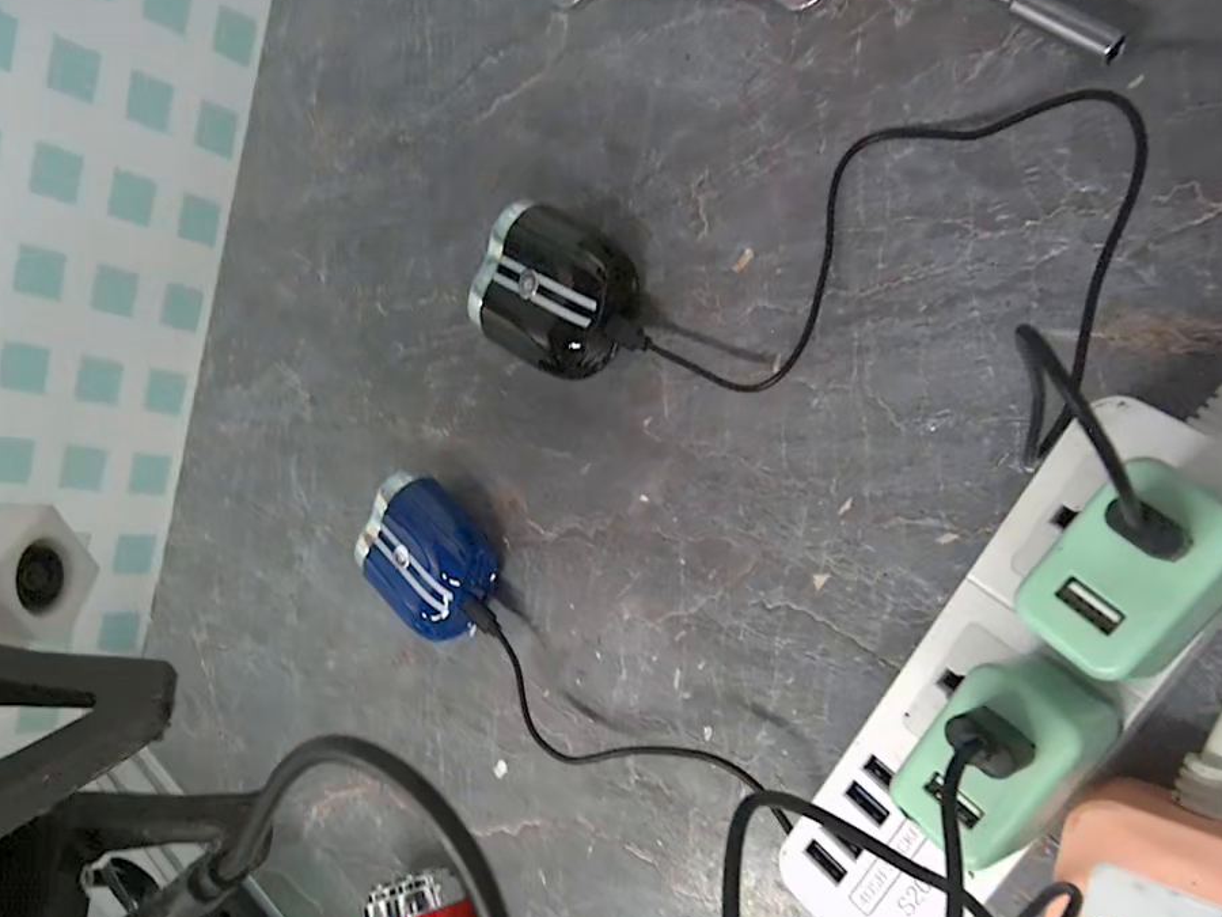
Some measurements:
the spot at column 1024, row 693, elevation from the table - 3.1 in
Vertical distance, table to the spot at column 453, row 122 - 0.0 in
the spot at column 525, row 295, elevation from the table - 1.3 in
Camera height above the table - 11.8 in
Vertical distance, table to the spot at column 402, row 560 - 1.3 in
